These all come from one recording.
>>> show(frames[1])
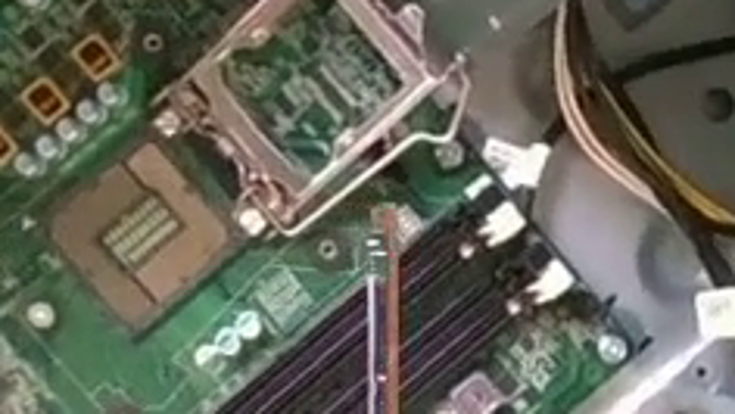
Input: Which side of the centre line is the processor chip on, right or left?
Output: left
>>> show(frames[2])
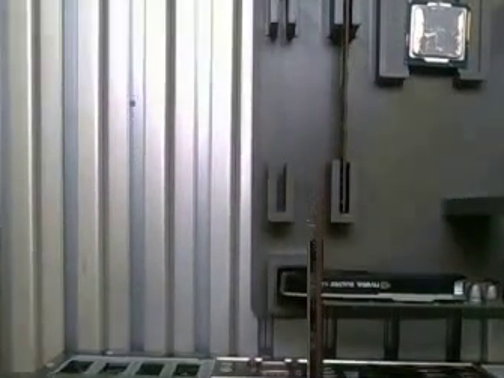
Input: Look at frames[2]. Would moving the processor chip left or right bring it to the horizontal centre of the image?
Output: left
